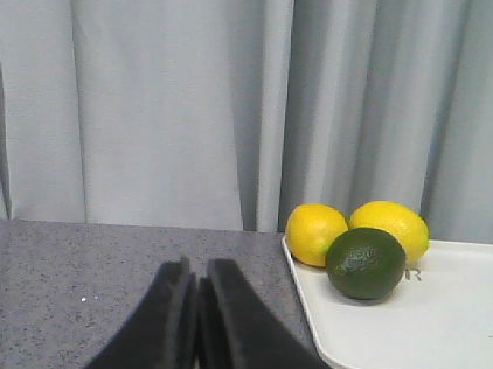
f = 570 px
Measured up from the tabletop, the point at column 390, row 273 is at 41 mm.
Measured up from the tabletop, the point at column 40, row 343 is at 0 mm.
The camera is 264 mm above the tabletop.
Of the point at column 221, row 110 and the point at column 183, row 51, the point at column 183, row 51 is higher.
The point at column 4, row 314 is 0 mm above the tabletop.
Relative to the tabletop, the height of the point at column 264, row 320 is 216 mm.
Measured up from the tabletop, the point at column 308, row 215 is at 57 mm.
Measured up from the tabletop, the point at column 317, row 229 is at 50 mm.
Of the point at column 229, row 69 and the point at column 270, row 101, the point at column 229, row 69 is higher.
